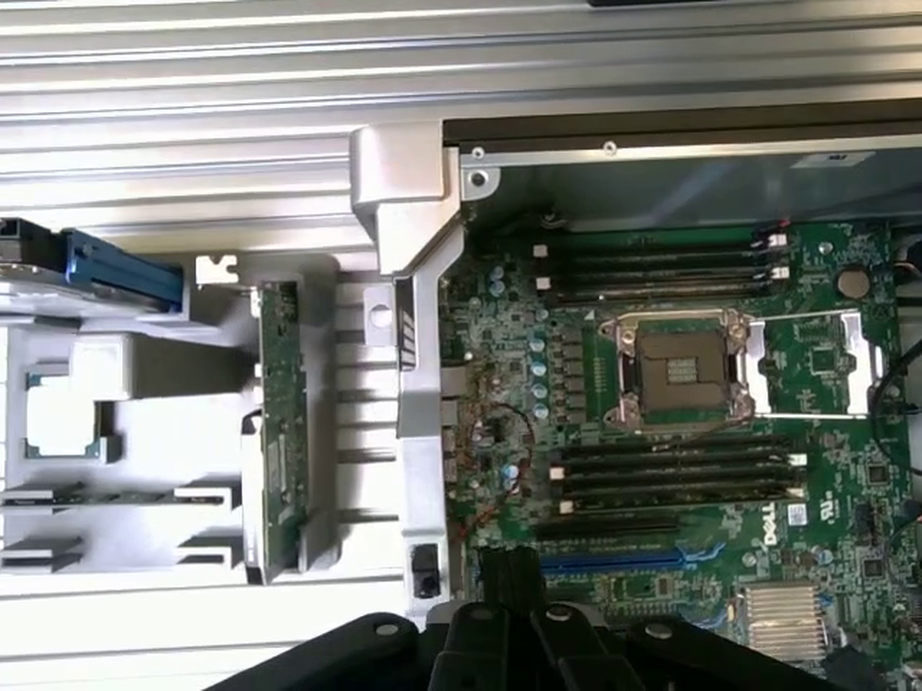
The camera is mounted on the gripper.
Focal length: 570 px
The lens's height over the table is 377mm.
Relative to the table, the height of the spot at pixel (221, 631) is 0mm.
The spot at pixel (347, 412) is 0mm above the table.
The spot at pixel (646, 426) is 18mm above the table.
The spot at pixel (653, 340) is 20mm above the table.
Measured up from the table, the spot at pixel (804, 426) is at 16mm.
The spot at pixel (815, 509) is 15mm above the table.
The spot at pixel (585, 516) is 16mm above the table.
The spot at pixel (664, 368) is 19mm above the table.
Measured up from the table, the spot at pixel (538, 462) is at 16mm.
